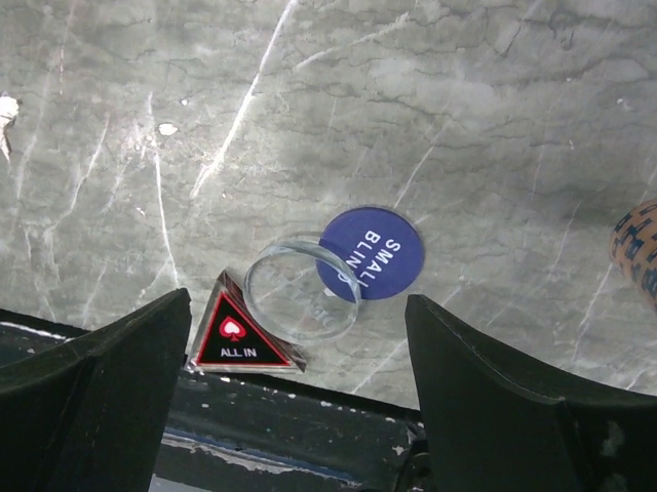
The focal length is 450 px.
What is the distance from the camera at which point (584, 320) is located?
212 millimetres

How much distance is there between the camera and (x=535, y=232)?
0.194 metres

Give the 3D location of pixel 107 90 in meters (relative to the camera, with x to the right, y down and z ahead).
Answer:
(-0.097, -0.068, 0.190)

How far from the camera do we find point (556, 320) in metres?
0.214

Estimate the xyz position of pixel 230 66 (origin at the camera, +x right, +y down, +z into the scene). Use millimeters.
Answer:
(-40, -73, 178)

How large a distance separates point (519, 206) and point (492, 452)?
0.135m

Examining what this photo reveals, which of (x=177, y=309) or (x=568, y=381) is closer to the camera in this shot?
(x=568, y=381)

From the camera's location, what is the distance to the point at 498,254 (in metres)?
0.202

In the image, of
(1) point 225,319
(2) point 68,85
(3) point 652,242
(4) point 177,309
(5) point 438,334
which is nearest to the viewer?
(5) point 438,334

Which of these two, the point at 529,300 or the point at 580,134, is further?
the point at 529,300

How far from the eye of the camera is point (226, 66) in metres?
0.178

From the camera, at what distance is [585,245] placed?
194mm

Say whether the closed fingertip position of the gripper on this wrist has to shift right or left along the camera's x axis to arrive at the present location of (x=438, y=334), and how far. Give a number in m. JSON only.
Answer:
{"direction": "right", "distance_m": 0.038}

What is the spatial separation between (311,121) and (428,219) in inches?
2.62

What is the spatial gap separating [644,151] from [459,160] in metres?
0.068

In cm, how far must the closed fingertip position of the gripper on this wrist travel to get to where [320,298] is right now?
7.0

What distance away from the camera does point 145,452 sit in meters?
0.108

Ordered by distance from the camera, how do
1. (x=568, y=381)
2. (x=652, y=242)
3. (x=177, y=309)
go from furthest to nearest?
(x=652, y=242), (x=177, y=309), (x=568, y=381)

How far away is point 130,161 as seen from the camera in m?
0.205

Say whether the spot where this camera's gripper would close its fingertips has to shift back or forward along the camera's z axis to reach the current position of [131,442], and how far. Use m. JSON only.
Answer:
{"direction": "back", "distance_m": 0.049}

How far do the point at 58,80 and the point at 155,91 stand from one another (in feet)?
0.151

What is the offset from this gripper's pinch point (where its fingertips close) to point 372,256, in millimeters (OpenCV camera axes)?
(31, -13, 59)

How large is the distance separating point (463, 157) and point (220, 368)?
17.2 cm

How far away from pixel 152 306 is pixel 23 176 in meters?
0.153

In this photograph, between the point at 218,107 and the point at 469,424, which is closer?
the point at 469,424

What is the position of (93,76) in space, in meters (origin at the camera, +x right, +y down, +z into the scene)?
(-0.102, -0.074, 0.188)

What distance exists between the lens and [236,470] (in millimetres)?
300
